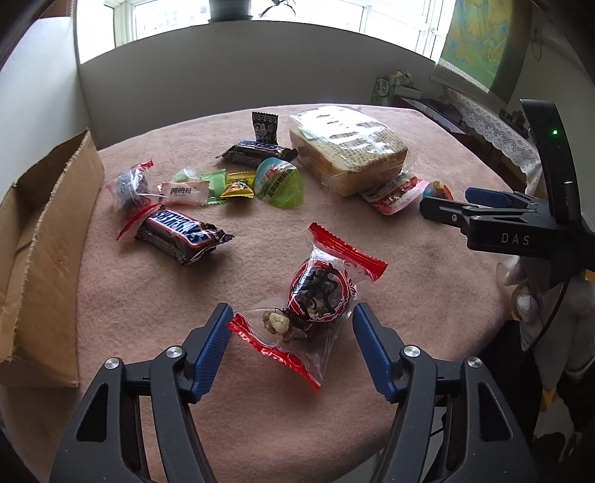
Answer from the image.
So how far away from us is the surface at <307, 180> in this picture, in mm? 208 mm
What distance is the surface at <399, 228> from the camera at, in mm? 180 mm
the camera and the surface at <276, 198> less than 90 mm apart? No
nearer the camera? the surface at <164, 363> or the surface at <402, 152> The surface at <164, 363>
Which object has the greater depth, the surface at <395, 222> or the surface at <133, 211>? The surface at <395, 222>
